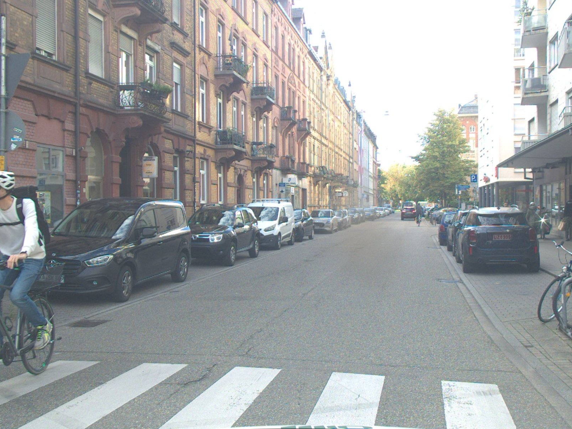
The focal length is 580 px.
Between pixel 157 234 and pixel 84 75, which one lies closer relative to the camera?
pixel 157 234

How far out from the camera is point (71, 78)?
1711cm

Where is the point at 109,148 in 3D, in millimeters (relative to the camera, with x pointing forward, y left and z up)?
(19202, 5848, 2071)

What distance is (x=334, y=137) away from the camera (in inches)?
2820

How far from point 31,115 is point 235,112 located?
18545mm

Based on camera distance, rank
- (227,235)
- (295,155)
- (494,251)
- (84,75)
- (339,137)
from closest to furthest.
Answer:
(494,251) → (227,235) → (84,75) → (295,155) → (339,137)

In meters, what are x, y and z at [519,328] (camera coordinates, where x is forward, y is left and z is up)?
(7.52, -3.06, -1.43)

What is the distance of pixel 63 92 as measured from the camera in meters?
16.6

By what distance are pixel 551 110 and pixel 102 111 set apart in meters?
19.6

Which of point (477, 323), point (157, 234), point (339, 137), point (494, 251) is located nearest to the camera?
point (477, 323)

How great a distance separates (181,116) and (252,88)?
454 inches

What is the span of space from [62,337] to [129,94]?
1642 cm

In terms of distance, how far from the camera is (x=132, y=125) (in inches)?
756

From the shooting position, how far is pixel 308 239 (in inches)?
1144

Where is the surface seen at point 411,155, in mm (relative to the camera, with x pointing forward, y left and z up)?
(69641, -15193, 6830)

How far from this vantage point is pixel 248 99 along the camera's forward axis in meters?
35.0

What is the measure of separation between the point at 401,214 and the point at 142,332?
6466cm

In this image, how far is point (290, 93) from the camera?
46897 mm

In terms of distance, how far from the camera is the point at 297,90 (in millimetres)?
48724

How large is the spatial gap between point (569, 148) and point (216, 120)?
16412 mm

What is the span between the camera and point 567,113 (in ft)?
76.6

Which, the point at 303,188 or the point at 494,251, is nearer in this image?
the point at 494,251

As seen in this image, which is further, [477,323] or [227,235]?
[227,235]
